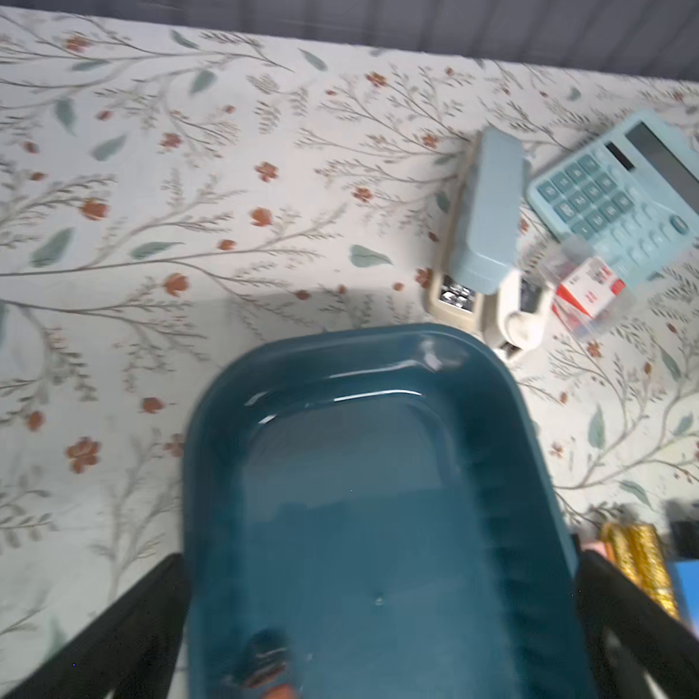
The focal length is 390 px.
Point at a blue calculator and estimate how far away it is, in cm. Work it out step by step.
Pixel: (633, 193)
Endpoints: (586, 146), (677, 257)
Span in the image = √((677 - 586)² + (257 - 146)²) = 144 px
Actual span ≈ 12.1 cm
Distance = focal length × actual span / span in the image = 390 × 12.1 / 144 = 32.8 cm
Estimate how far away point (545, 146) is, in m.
0.379
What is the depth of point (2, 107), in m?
0.269
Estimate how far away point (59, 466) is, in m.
0.206
